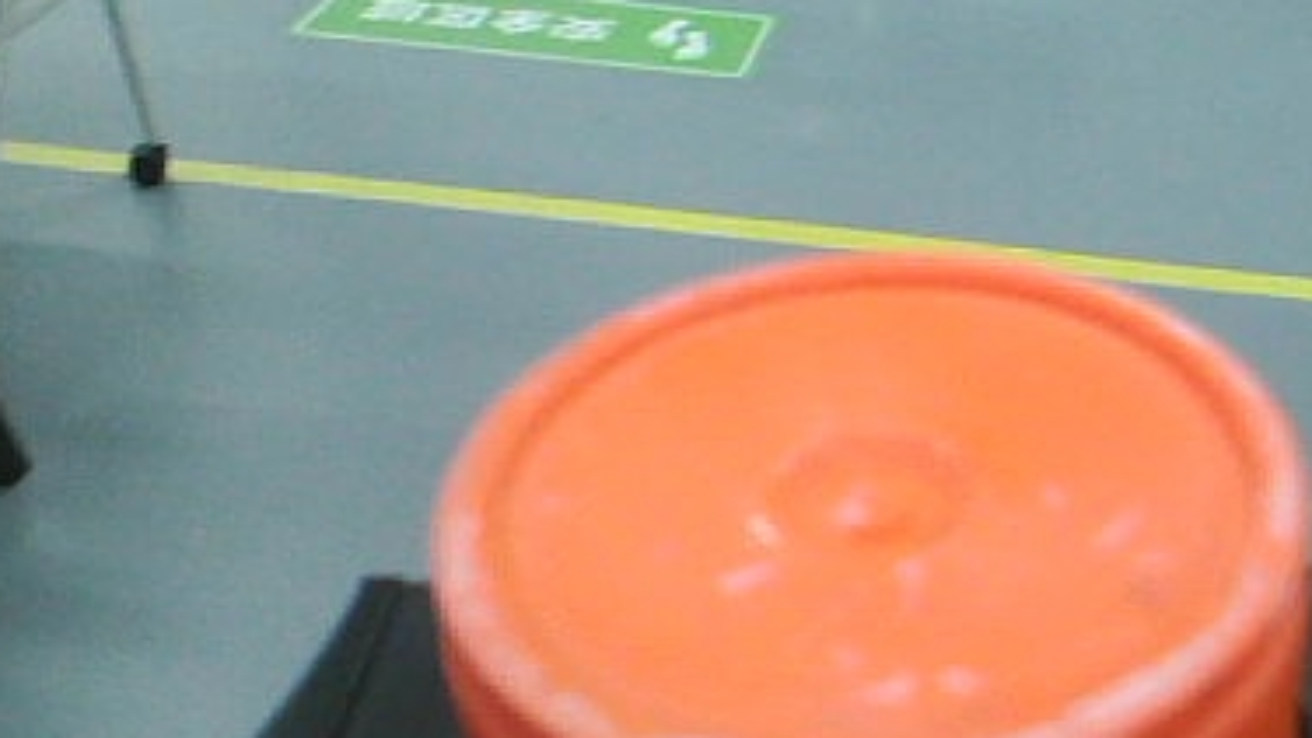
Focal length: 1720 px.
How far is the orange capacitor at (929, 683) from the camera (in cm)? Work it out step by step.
Physical size ≈ 4.3 cm
Endpoints: (449, 683), (1306, 683)
Apparent size = 1306 − 449 = 857 px
Depth = focal length × physical size ÷ apparent size = 1720 × 4.3 ÷ 857 = 8.6 cm
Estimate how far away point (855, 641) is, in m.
0.081
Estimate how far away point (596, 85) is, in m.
2.696
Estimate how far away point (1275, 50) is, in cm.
293.5
